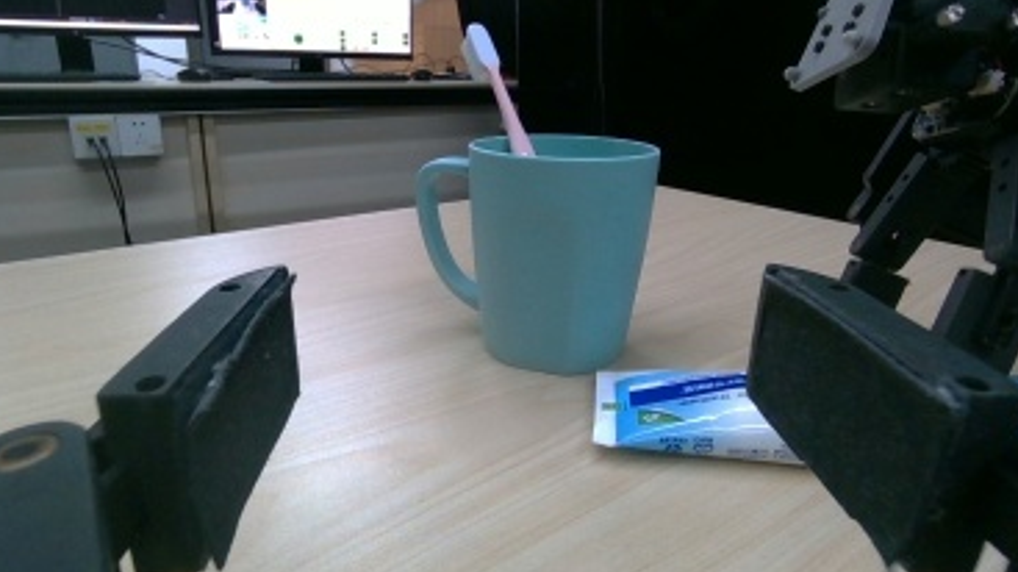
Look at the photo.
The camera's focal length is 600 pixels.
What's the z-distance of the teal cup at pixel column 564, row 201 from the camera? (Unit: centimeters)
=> 24.5cm
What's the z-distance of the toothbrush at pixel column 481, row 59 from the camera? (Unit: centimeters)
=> 31.8cm
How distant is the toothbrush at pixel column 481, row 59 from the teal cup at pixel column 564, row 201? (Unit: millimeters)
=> 114mm
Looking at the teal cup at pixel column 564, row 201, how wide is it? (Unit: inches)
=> 4.4in
